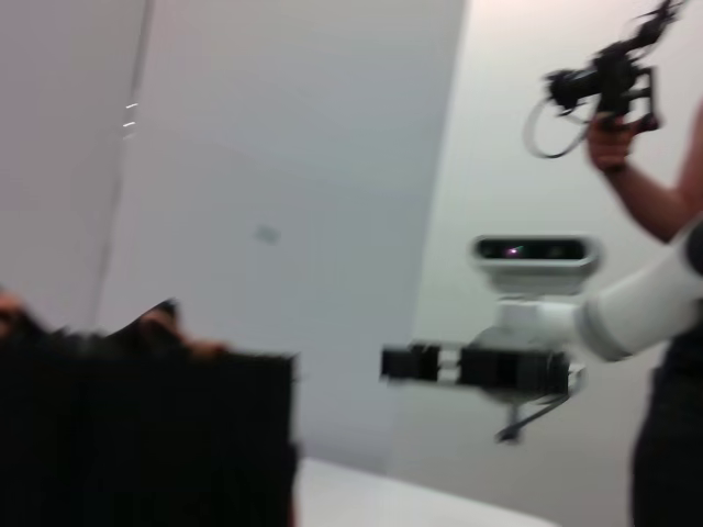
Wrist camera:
Out of the point at 247,90 and the point at 591,181, closest to the camera is the point at 247,90.
The segment joining the point at 555,417 and the point at 352,224 has a length of 2.17 m.
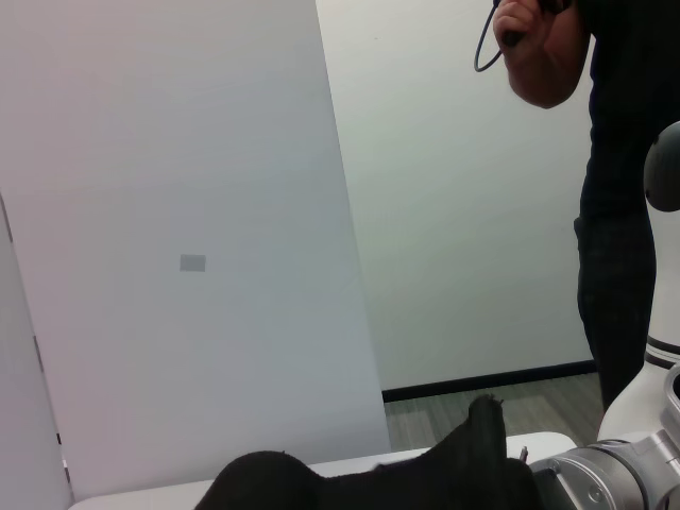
Out of the point at 641,310 and the point at 408,105, closest to the camera is the point at 641,310.
The segment joining the point at 496,95 and the person at pixel 622,159 has a length of 1.57 m.
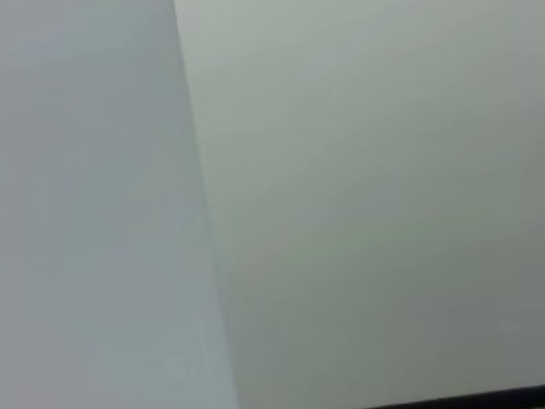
Out of the point at 58,220 and the point at 256,292, closest to the camera is the point at 58,220.
The segment joining the point at 58,220 and the point at 390,372 has a length of 2.28 m.
